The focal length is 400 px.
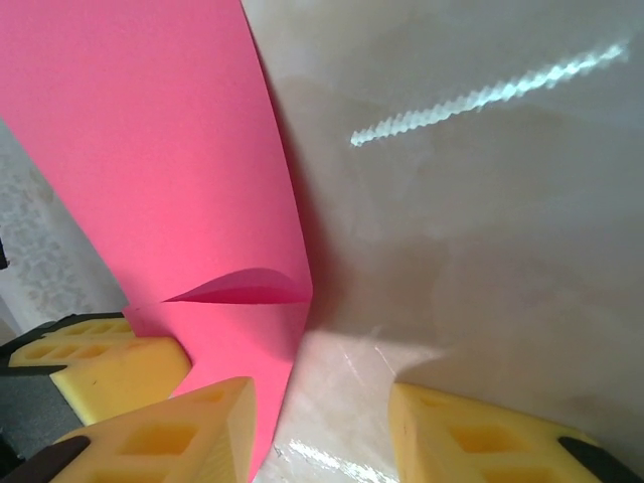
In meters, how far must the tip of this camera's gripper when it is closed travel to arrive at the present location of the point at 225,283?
0.043

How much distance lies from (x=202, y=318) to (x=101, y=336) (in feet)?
0.172

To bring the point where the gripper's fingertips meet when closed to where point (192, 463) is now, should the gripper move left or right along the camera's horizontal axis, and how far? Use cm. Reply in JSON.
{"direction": "left", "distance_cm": 1.9}

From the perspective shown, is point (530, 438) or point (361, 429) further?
point (361, 429)

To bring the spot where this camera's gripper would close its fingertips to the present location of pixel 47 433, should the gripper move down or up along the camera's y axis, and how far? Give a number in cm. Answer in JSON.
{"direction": "down", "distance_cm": 2.2}

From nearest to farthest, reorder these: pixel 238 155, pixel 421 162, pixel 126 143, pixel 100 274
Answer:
pixel 421 162 < pixel 238 155 < pixel 126 143 < pixel 100 274

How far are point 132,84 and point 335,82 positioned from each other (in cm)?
6.8

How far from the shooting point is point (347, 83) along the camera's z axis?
0.064 m

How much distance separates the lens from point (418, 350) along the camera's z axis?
0.257ft

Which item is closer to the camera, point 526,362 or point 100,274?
point 526,362

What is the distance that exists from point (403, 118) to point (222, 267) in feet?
0.233

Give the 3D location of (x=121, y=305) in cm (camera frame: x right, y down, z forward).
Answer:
(-10.2, 3.0, 19.9)

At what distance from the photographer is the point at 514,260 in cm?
5.8

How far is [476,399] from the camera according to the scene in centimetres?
7.5

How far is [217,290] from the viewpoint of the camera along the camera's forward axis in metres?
0.117

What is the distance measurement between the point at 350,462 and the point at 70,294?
0.234 metres

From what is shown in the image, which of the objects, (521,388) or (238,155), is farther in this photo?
(238,155)

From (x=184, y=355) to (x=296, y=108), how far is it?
103 mm

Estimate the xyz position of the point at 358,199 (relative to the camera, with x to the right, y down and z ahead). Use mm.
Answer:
(7, -8, 72)

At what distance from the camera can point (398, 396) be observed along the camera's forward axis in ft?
0.274

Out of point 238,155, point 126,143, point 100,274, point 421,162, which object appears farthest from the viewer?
point 100,274

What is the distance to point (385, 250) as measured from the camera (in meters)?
0.073

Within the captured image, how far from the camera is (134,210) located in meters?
0.131

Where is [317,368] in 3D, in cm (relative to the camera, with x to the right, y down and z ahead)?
(-0.1, 3.2, 10.4)

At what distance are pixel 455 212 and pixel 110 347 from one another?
0.423 feet

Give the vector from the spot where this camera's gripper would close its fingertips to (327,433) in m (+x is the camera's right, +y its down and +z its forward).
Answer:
(0.001, 0.020, 0.022)

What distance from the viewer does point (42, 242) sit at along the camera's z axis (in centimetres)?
25.4
